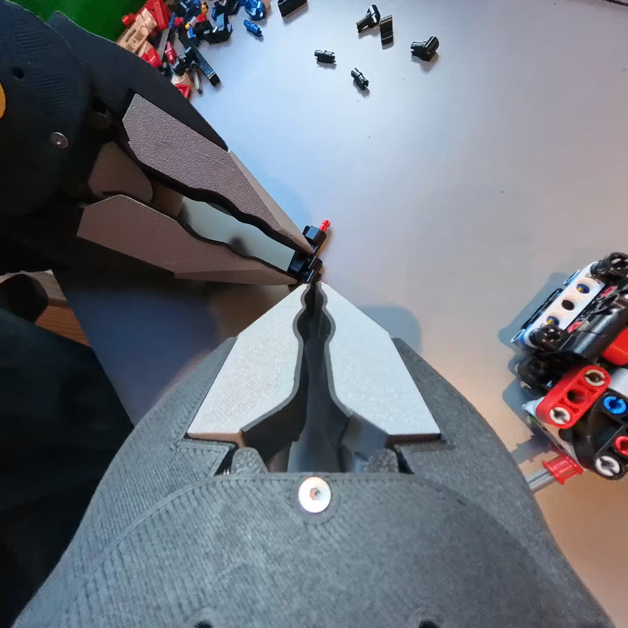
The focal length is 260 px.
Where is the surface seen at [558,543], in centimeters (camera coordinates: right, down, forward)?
(9.1, 8.6, 9.8)

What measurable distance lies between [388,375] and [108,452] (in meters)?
0.18

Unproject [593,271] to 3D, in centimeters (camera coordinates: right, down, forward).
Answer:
(10.2, -1.5, 9.6)

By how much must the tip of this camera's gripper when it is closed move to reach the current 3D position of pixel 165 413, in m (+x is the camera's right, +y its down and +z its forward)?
(-0.038, 0.040, -0.084)

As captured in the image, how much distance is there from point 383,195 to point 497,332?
3.76 inches

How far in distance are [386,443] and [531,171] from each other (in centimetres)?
15.1

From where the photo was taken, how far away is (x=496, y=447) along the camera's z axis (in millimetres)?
62

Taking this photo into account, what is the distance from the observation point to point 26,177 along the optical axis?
0.10 meters

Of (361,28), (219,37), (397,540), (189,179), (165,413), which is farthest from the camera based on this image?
(219,37)

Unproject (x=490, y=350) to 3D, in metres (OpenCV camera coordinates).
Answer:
(0.080, 0.017, 0.119)

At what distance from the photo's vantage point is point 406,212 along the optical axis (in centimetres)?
14.7

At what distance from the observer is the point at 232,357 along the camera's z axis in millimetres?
87

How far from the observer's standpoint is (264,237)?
17.7 cm

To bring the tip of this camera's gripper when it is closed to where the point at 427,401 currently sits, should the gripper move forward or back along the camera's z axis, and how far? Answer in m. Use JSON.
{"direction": "back", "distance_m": 0.080}

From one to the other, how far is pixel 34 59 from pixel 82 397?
0.564 ft

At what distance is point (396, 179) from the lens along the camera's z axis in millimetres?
154

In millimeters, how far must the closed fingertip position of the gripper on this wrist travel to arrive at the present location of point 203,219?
112

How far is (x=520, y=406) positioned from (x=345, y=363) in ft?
0.28

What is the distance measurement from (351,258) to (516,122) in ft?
0.36

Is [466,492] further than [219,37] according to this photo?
No

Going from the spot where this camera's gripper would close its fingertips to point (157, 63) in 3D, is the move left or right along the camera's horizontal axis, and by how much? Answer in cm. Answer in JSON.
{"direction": "left", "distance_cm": 14.7}

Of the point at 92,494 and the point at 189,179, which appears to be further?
the point at 92,494

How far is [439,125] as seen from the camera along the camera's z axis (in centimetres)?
15.2

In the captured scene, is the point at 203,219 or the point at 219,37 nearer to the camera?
the point at 203,219

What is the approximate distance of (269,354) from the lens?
0.09m

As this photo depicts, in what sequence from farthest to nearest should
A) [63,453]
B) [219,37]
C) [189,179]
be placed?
1. [219,37]
2. [63,453]
3. [189,179]

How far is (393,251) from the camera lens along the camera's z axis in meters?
0.14
